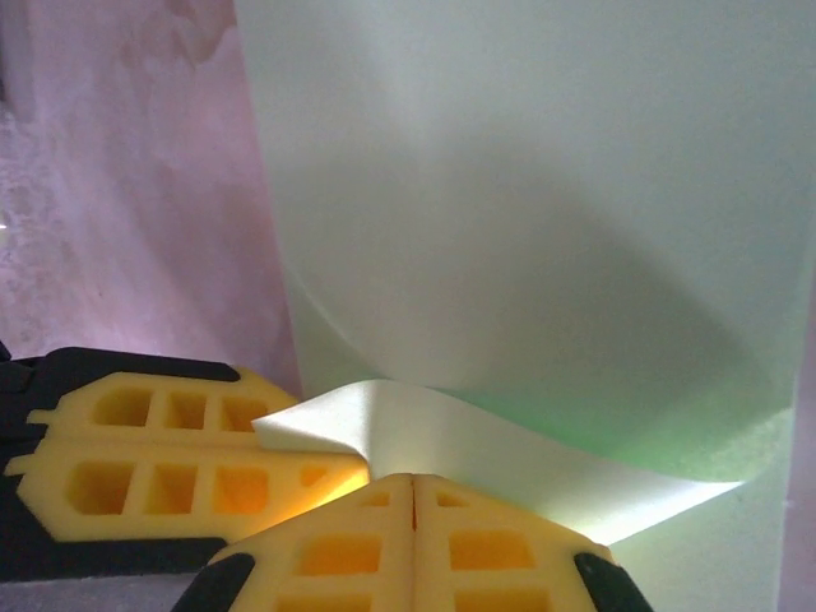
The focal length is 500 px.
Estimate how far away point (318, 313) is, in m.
0.12
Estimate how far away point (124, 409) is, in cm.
10.6
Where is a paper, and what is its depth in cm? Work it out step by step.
Location: (406, 427)
Opposite edges: (298, 404), (679, 512)
Size in pixels = √((679 − 298)² + (512 − 404)²) = 396 px
Physical size ≈ 7.2 cm
Distance = focal length × physical size / size in pixels = 500 × 7.2 / 396 = 9.1 cm
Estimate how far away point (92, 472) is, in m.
0.09
